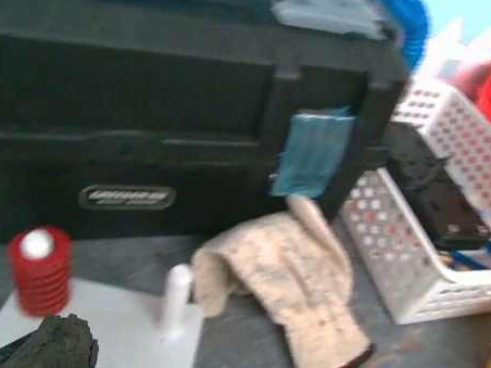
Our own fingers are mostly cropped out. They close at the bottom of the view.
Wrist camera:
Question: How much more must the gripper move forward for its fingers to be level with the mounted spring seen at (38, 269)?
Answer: 12.1 centimeters from the fingertips.

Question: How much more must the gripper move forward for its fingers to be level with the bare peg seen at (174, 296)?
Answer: 13.1 centimeters from the fingertips.

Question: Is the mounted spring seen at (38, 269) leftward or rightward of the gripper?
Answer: Left!

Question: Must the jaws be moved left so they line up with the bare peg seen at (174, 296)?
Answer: Yep

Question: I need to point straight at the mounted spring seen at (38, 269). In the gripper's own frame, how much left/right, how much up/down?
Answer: Shift 14.5 centimeters left and 5.9 centimeters down.

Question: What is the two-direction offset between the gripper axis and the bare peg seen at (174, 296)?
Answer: You'd move 7.5 centimeters left and 8.4 centimeters down.

